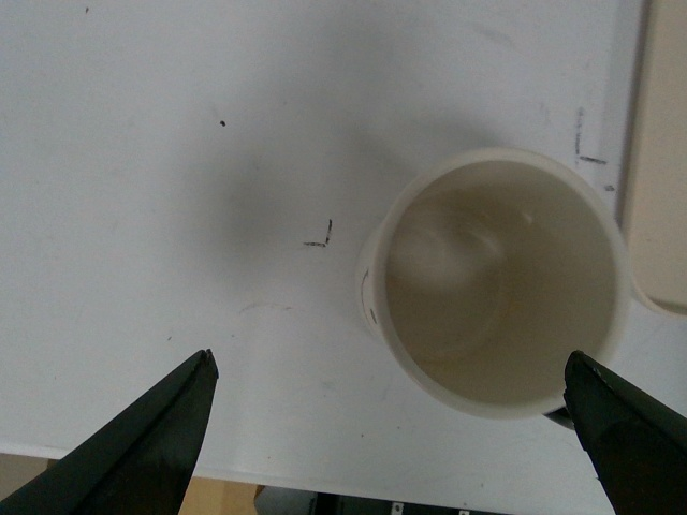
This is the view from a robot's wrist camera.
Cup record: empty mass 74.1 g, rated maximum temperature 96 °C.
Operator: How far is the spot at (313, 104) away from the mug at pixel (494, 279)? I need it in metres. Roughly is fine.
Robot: 0.14 m.
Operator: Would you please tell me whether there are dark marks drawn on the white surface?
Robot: Yes, there are.
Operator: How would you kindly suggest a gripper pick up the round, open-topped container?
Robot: Grip its rim or sides gently
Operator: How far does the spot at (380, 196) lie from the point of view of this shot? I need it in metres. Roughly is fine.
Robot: 0.23 m.
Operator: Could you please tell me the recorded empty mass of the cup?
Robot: 74.1 g
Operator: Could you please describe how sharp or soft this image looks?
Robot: Slightly soft and grainy
